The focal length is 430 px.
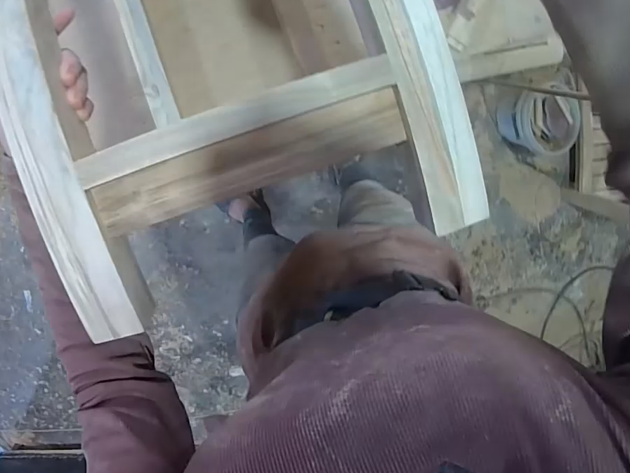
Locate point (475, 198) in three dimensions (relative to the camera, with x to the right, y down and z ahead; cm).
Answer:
(11.5, -2.5, 29.2)

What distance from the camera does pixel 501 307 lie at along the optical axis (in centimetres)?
143.8

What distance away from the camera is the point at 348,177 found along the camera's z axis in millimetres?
1080

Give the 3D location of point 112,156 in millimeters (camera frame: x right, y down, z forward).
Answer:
(-127, -49, 248)

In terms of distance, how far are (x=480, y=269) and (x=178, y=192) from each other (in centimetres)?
130.2

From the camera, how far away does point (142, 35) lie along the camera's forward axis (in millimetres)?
627

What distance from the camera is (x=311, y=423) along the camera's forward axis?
19.7 centimetres

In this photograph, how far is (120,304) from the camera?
27.7 centimetres

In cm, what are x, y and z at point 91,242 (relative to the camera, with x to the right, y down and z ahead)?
(-14.8, 0.6, 26.2)

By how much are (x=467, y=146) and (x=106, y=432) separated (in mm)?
327

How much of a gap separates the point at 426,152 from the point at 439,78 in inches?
1.98

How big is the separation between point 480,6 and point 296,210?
2.527 feet

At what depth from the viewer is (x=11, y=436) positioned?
1.409m

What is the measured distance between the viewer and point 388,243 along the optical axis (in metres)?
0.429

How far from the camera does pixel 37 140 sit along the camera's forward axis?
236 millimetres

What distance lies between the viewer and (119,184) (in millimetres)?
263

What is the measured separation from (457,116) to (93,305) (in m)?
0.283

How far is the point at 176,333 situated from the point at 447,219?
122.5 centimetres
